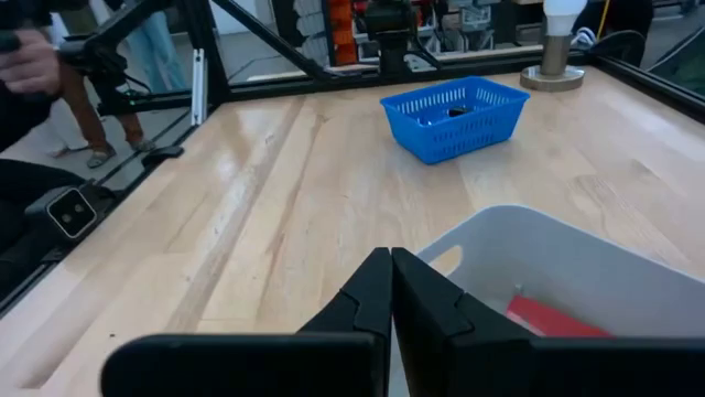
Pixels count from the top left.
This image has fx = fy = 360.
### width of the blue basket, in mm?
162

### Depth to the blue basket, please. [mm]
401

